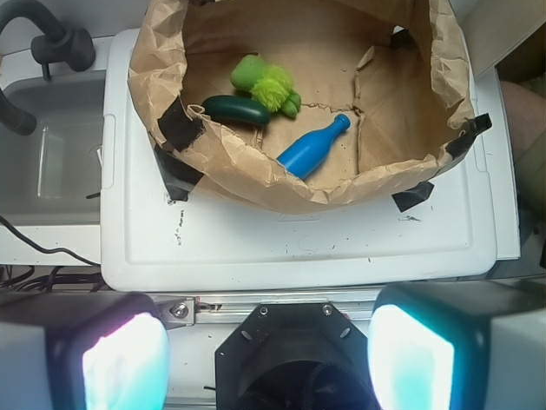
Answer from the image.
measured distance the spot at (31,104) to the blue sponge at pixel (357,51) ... Blue sponge not visible.
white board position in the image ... (296,241)
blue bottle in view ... Yes.
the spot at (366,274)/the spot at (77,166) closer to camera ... The spot at (366,274).
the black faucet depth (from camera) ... 28.2 cm.
